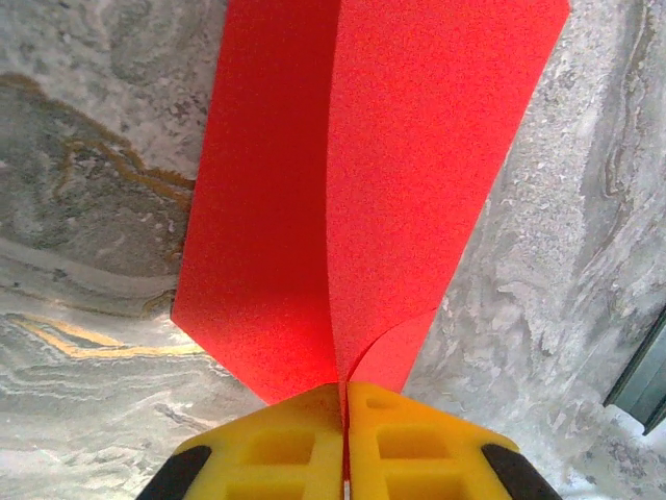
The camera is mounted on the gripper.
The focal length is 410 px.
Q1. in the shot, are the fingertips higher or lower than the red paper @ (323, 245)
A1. Lower.

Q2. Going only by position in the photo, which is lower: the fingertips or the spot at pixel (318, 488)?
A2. The spot at pixel (318, 488).

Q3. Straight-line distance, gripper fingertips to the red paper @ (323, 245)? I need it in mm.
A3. 40 millimetres.

